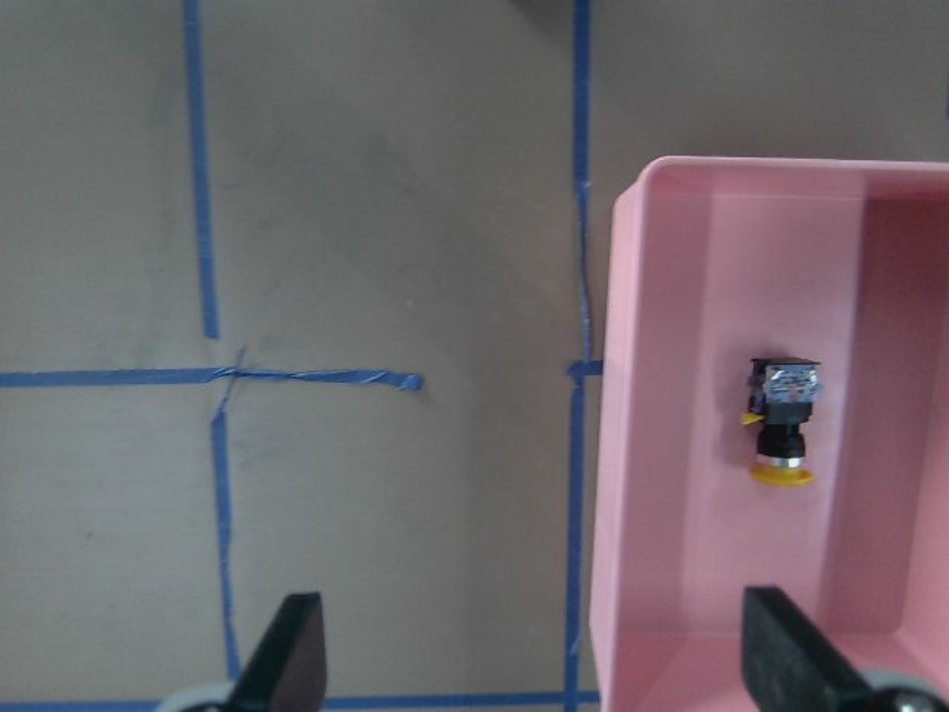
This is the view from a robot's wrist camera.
sideways alignment to the pink tray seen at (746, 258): Right by 6.1 inches
the pink tray vertical alignment error from the gripper axis, hand camera: Up by 3.6 inches
fingertips to the pink tray along approach axis: 11.3 inches
